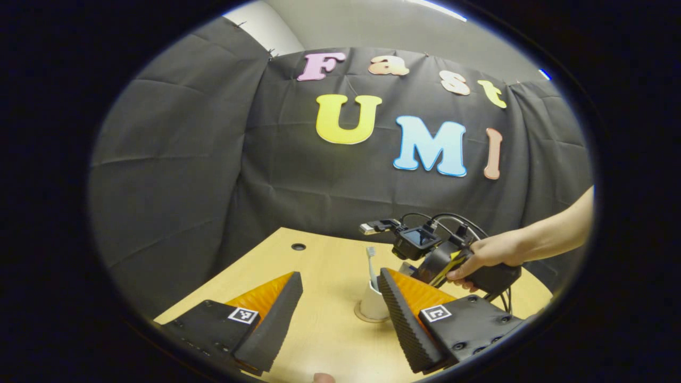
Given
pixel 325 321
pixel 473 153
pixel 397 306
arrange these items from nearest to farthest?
pixel 397 306
pixel 325 321
pixel 473 153

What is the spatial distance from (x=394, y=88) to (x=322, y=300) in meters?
1.228

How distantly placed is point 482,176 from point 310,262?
1071 millimetres

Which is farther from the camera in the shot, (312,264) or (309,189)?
(309,189)

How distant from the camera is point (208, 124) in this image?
0.622 m

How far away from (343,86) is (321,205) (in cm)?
83.9

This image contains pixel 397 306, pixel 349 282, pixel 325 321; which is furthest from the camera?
pixel 349 282

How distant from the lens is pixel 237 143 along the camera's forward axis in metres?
0.865

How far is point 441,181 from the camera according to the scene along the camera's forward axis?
0.821 metres

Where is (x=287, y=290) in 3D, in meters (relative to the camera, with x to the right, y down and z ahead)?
(-0.041, 0.082, 0.107)

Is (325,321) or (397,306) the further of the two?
(325,321)

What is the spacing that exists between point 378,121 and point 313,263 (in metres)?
0.848

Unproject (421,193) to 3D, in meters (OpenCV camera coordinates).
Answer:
(0.429, -0.016, 0.845)

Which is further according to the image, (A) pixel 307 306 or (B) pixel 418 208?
(B) pixel 418 208

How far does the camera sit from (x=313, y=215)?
2.970 ft

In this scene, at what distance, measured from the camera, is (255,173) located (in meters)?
0.907

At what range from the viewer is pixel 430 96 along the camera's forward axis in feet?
2.598

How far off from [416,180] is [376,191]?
0.768 feet

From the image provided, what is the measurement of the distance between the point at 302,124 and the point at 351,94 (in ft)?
1.185

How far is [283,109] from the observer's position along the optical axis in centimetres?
88.3

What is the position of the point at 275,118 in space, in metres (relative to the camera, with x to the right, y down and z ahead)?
(-0.399, -0.534, 0.886)

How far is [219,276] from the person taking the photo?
0.360 metres

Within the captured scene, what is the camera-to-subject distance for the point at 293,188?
0.897 meters
